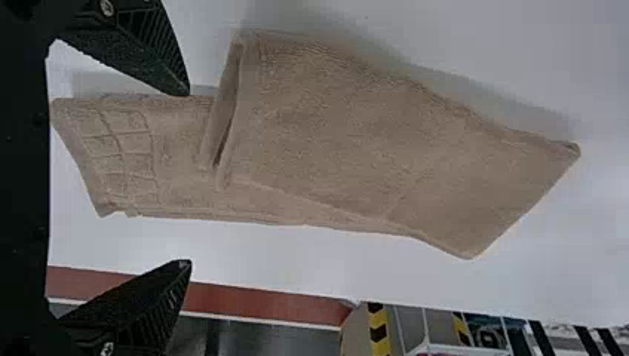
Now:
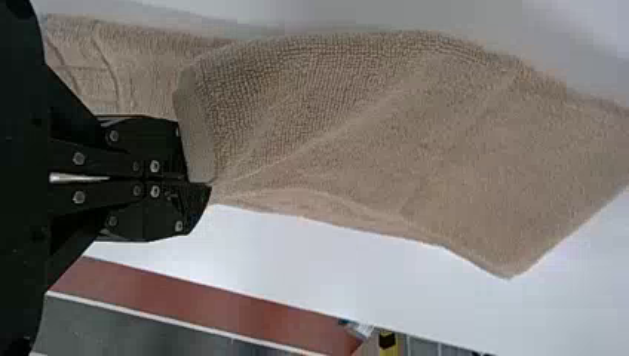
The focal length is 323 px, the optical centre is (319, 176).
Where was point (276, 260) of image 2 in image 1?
[285, 259]
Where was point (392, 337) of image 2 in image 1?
[379, 304]
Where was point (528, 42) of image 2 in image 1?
[474, 97]
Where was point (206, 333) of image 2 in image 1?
[203, 318]
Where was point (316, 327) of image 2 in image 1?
[308, 300]
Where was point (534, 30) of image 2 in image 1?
[478, 90]
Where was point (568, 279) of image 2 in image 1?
[518, 251]
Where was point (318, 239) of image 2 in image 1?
[320, 240]
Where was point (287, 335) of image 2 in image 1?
[281, 311]
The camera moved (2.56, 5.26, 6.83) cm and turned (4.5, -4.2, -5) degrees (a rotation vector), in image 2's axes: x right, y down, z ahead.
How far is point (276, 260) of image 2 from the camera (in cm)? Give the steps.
Same point in image 1: (285, 259)
Lens distortion: small
With the camera's turn undone = (285, 259) rotated by (-4.5, 4.2, 5) degrees = (300, 284)
Parallax in x = 300 - 276 = 24 px
Pixels from centre = 300 - 319 = -19 px
Depth = (focal length · move right - pixels from centre · move ahead) / parallax = (323 · 2.56 - (-19) · 6.83) / 24 = (826.88 - (-129.77)) / 24 = 956.65 / 24 = 39.9 cm
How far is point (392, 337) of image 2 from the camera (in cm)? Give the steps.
Same point in image 1: (379, 304)
Lens distortion: small
With the camera's turn undone = (379, 304) rotated by (-4.5, 4.2, 5) degrees = (393, 343)
Parallax in y = 343 - 337 = 6 px, too small to triangulate
Depth ≈ 214.0 cm
